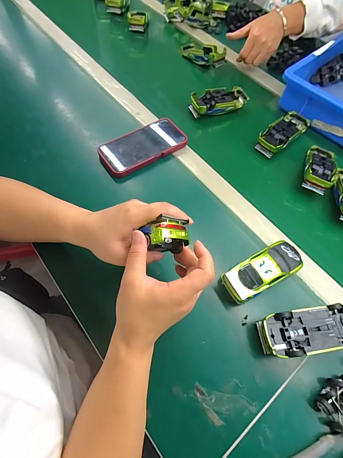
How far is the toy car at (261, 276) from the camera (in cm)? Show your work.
Opposite edges: (227, 291), (297, 250)
Actual size across the line of sight ≈ 12.0 cm
Apparent size = sqrt((297 - 227)^2 + (291 - 250)^2) = 81 px
Focal length ≈ 240 px
Depth = focal length * actual size / apparent size = 240 * 12.0 / 81 = 35.6 cm
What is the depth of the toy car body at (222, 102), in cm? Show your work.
Opposite edges: (188, 106), (248, 97)
Actual size across the line of sight ≈ 13.9 cm
Apparent size = sqrt((248 - 188)^2 + (106 - 97)^2) = 61 px
Depth = focal length * actual size / apparent size = 240 * 13.9 / 61 = 54.7 cm
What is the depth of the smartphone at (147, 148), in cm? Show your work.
Opposite edges: (102, 165), (180, 129)
Actual size across the line of sight ≈ 16.8 cm
Apparent size = sqrt((180 - 102)^2 + (165 - 129)^2) = 86 px
Depth = focal length * actual size / apparent size = 240 * 16.8 / 86 = 46.9 cm
